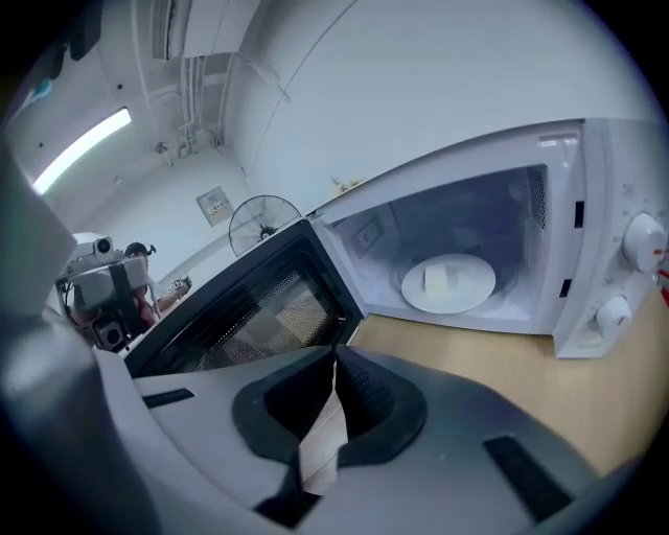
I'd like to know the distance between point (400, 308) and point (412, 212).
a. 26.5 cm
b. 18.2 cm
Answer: a
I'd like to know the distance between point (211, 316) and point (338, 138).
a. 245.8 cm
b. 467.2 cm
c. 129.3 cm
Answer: c
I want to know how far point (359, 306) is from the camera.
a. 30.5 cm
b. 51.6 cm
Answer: a
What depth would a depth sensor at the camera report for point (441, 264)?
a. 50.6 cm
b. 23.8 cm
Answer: b
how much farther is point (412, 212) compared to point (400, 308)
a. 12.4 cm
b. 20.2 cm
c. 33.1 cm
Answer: a
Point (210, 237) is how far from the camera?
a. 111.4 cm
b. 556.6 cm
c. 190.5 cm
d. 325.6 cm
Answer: c
